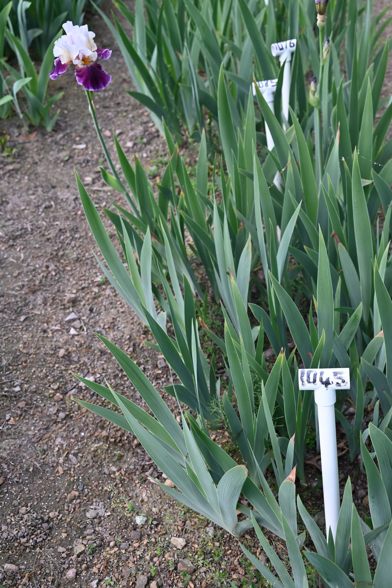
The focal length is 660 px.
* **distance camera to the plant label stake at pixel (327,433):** 93.6 cm
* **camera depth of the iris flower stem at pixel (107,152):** 132.7 cm
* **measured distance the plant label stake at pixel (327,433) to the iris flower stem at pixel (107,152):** 71.7 cm
